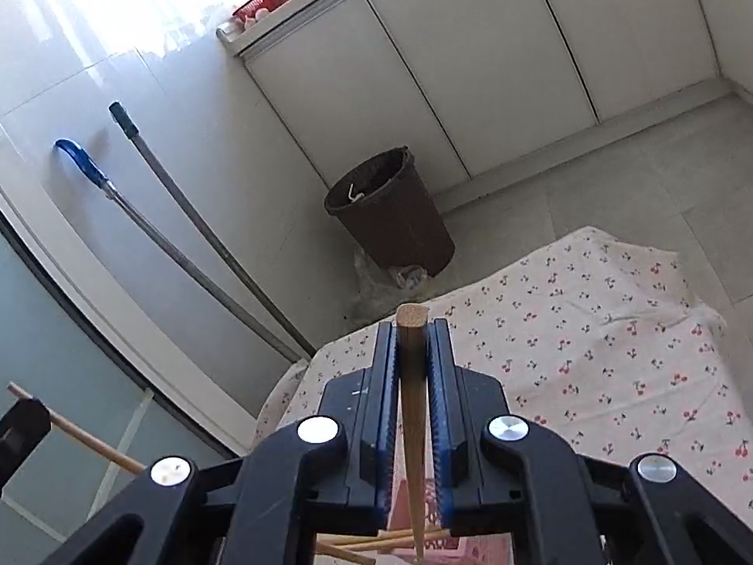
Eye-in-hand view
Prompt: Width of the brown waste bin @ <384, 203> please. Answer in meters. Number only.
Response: 0.223

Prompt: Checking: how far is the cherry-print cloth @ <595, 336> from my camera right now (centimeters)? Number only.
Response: 49.9

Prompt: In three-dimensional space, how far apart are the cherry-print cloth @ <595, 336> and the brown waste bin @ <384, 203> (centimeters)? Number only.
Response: 71.0

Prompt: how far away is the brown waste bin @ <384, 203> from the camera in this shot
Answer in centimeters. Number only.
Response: 113.2

